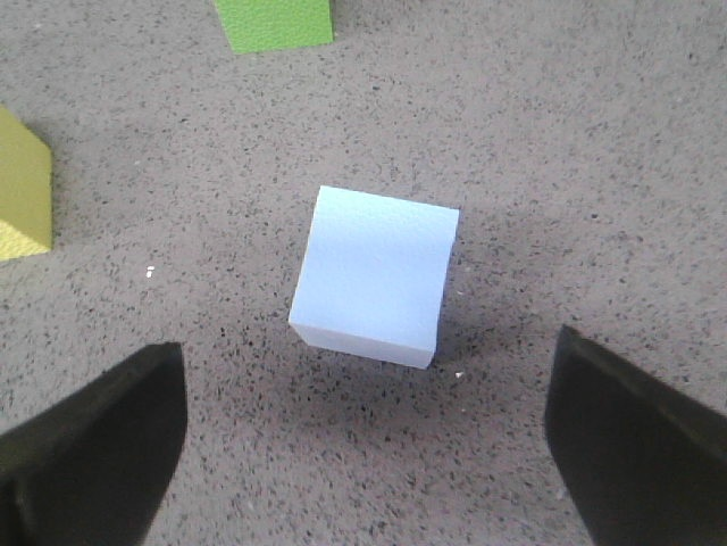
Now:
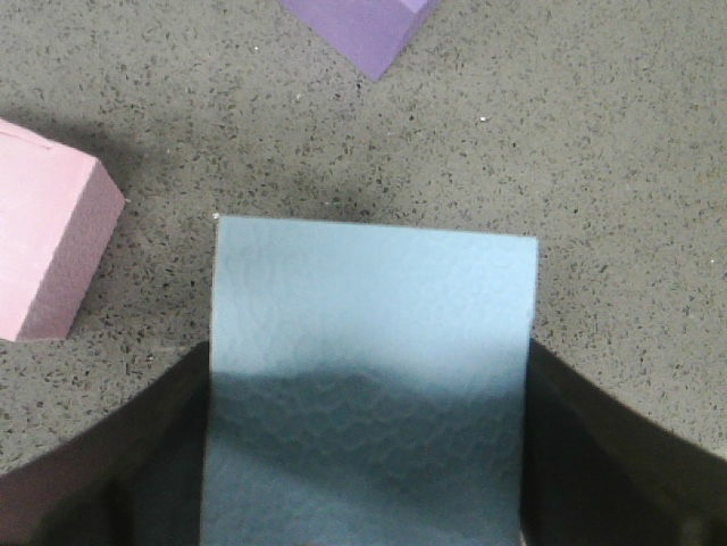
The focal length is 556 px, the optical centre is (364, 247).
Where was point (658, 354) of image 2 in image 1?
out of view
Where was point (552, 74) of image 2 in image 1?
out of view
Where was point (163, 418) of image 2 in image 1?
on the gripper
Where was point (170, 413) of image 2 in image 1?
on the gripper
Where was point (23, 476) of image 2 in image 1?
on the gripper
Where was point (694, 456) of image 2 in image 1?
on the gripper
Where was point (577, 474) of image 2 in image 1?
on the gripper
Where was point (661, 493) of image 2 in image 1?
on the gripper
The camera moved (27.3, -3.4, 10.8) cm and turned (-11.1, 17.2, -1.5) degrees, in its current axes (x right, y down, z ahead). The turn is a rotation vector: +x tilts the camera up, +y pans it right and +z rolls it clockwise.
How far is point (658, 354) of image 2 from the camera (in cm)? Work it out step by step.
In image 1: out of view, so can't triangulate
Depth ≈ 28.5 cm
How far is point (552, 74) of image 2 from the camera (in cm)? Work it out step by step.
In image 1: out of view, so can't triangulate
Depth ≈ 29.5 cm
